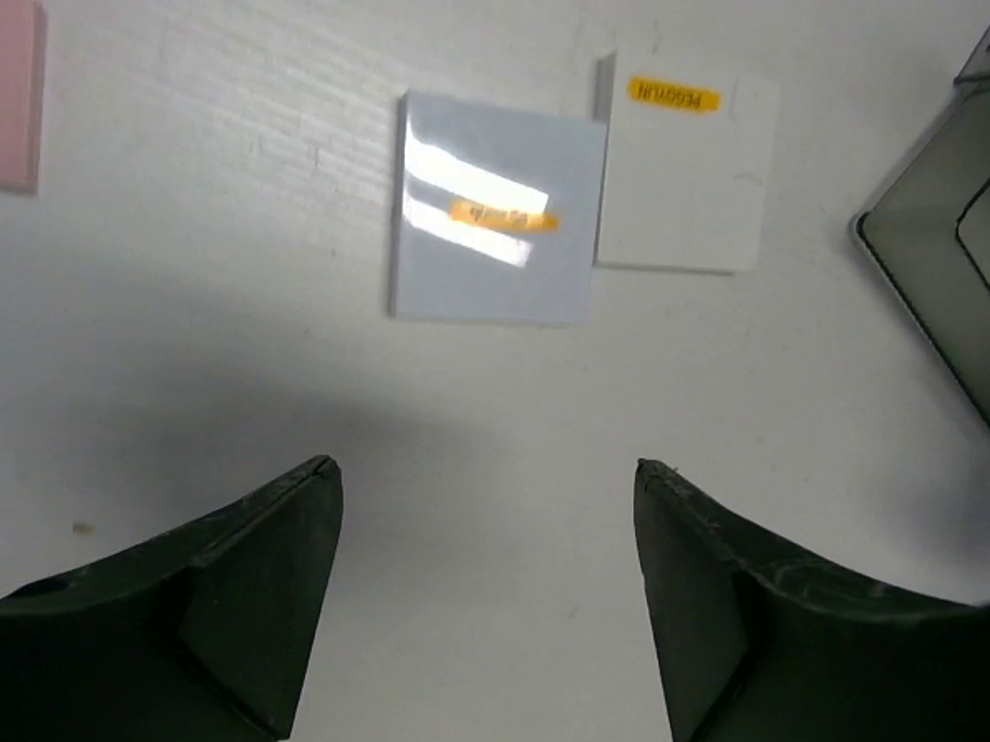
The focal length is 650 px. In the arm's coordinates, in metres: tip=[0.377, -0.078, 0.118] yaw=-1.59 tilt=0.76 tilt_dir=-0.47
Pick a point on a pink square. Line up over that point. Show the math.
Pink square: at (17, 168)
Where the gripper would land: (388, 388)
Offset right in the picture ≈ -0.107 m
Offset up in the picture ≈ 0.074 m
Picture right, in the arm's axes = (cos(yaw), sin(yaw)) = (cos(-1.59), sin(-1.59)) = (-0.019, -1.000)
Picture up, in the arm's axes = (-sin(yaw), cos(yaw)) = (1.000, -0.019)
Move = offset right × picture right + offset up × picture up = -0.107 × (-0.019, -1.000) + 0.074 × (1.000, -0.019) = (0.076, 0.106) m
New position = tip + move = (0.377, -0.078) + (0.076, 0.106) = (0.453, 0.028) m
Distance to move = √(0.076² + 0.106²) = 0.130 m
Lined up before the move (within 0.02 m)? 0.130 ≥ 0.02, so no
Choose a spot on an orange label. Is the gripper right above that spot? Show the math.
Orange label: at (647, 90)
Where the gripper would land: (388, 388)
Offset right in the picture ≈ 0.101 m
Offset up in the picture ≈ 0.111 m
Picture right, in the arm's axes = (cos(yaw), sin(yaw)) = (cos(-1.59), sin(-1.59)) = (-0.019, -1.000)
Picture up, in the arm's axes = (-sin(yaw), cos(yaw)) = (1.000, -0.019)
Move = offset right × picture right + offset up × picture up = 0.101 × (-0.019, -1.000) + 0.111 × (1.000, -0.019) = (0.109, -0.103) m
New position = tip + move = (0.377, -0.078) + (0.109, -0.103) = (0.486, -0.181) m
Distance to move = √(0.109² + (-0.103)²) = 0.150 m
Lined up (within 0.02 m)? 0.150 ≥ 0.02, so no
